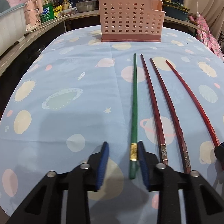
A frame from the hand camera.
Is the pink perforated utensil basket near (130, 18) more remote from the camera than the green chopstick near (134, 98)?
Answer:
Yes
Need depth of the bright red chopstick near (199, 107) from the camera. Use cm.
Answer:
The camera is 14.5 centimetres from the bright red chopstick near (199, 107).
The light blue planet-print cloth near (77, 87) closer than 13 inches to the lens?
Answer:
Yes
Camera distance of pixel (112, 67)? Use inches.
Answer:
About 8.2 inches from the camera.
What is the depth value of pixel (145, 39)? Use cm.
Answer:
Its depth is about 28.0 centimetres.
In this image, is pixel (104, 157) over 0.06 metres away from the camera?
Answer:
Yes
